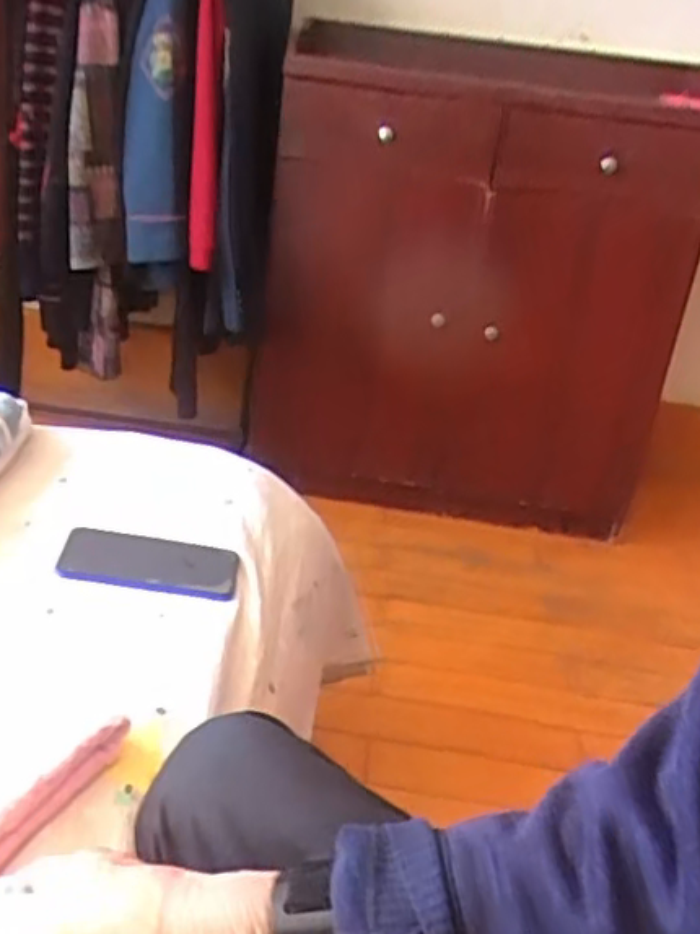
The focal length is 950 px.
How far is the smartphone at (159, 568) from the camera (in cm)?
88.1
